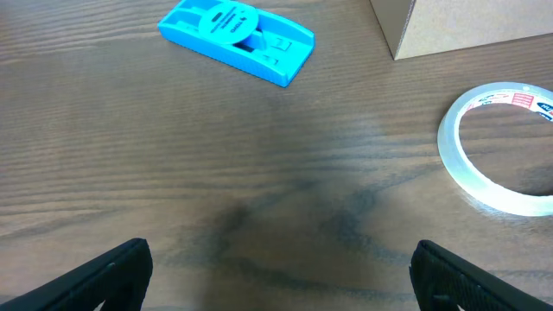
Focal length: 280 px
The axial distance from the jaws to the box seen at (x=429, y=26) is 16 cm.
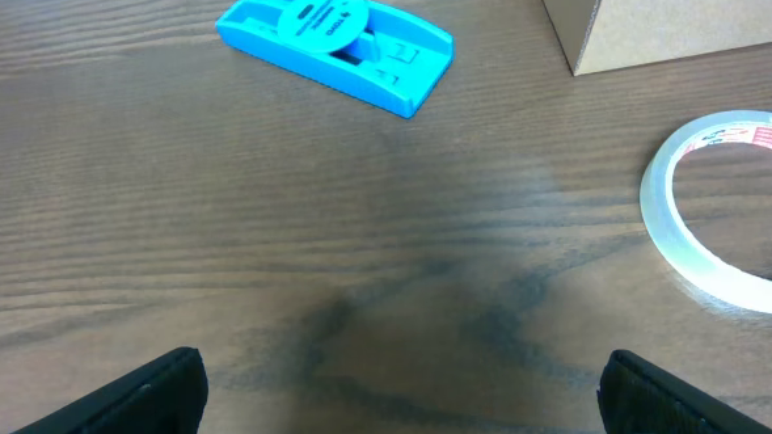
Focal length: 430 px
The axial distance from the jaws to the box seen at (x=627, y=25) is 16 cm.
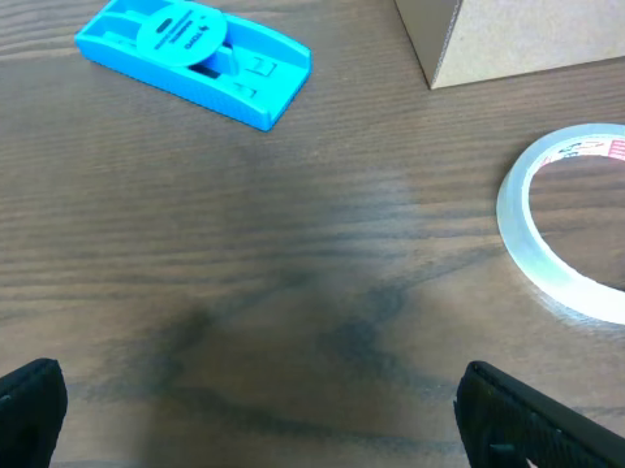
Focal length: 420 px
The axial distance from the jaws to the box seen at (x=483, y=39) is 16 cm.
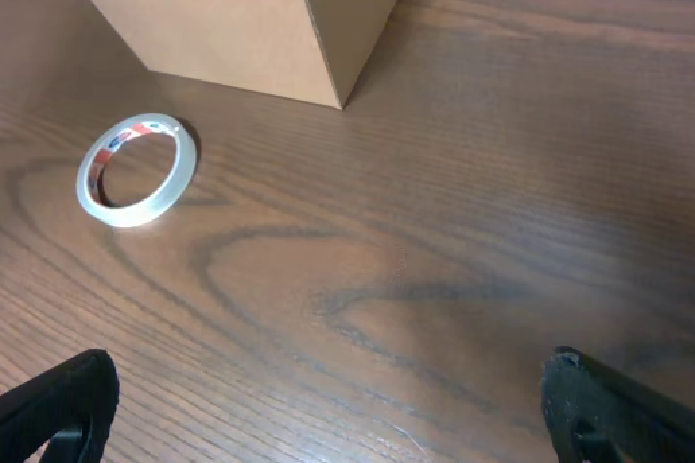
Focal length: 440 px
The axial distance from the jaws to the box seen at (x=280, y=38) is 22 cm.
